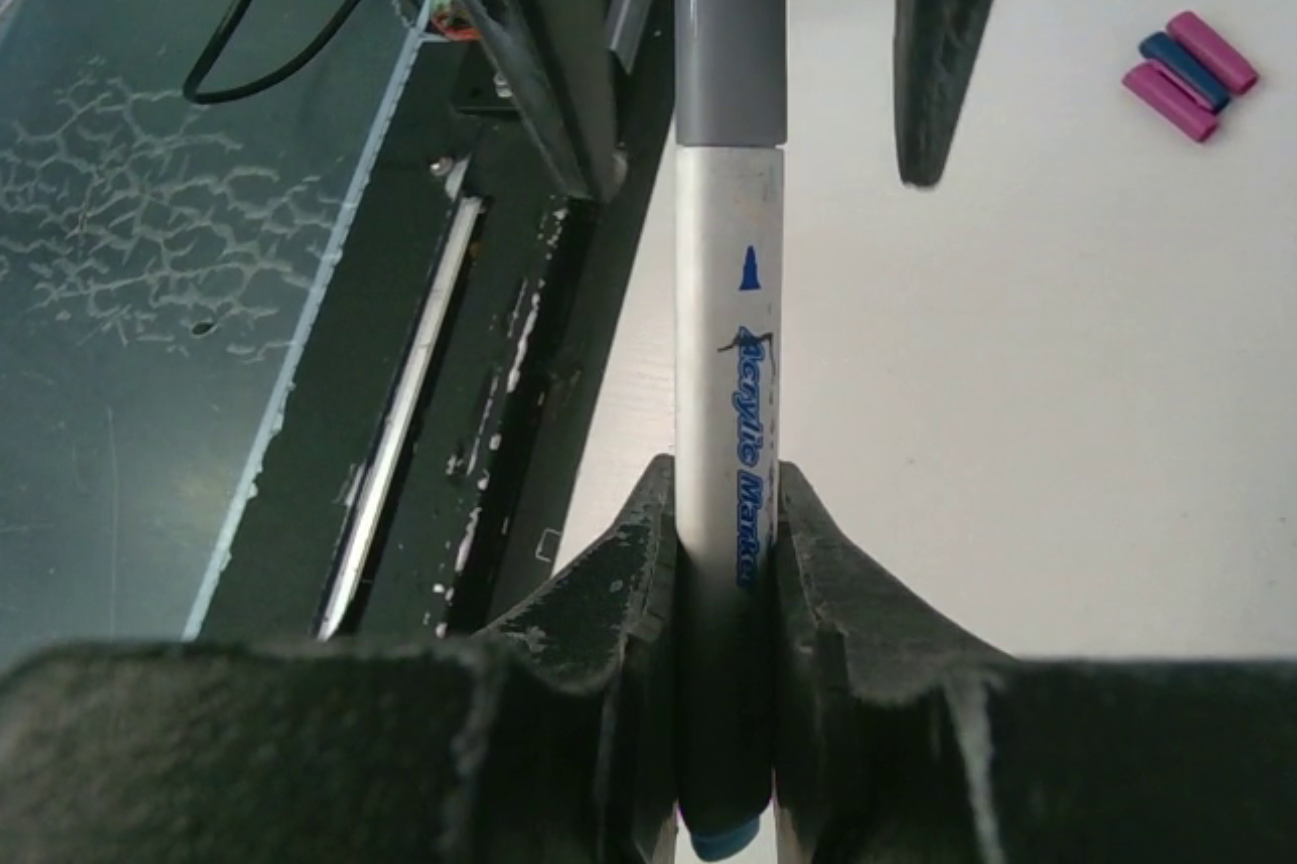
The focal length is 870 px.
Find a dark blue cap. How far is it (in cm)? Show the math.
Pixel: (1163, 49)
Endpoints: (1147, 38), (1227, 103)
Span in the image = √((1227 - 1147)² + (103 - 38)²) = 103 px
Actual span ≈ 4.1 cm
Depth = focal length × actual span / span in the image = 870 × 4.1 / 103 = 34.6 cm
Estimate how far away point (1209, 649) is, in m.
0.283
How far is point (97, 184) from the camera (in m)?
0.503
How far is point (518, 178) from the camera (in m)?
0.424
